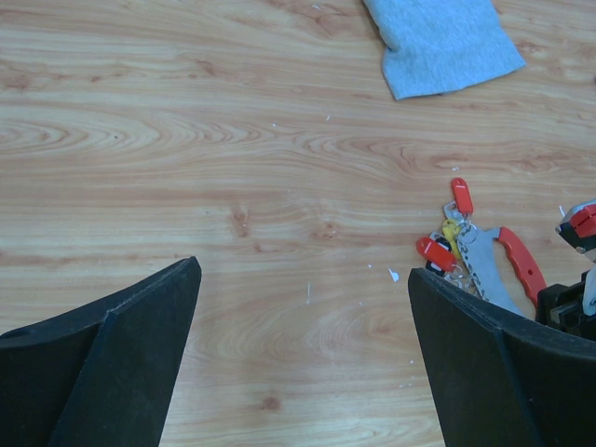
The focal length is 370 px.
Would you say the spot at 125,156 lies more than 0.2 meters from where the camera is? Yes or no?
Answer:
yes
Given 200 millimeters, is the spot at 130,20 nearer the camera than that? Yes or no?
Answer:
no
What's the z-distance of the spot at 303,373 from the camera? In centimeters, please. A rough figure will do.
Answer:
33 centimeters
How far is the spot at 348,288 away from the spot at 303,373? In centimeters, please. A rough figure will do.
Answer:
9 centimeters
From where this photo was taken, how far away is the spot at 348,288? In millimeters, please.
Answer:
365 millimeters
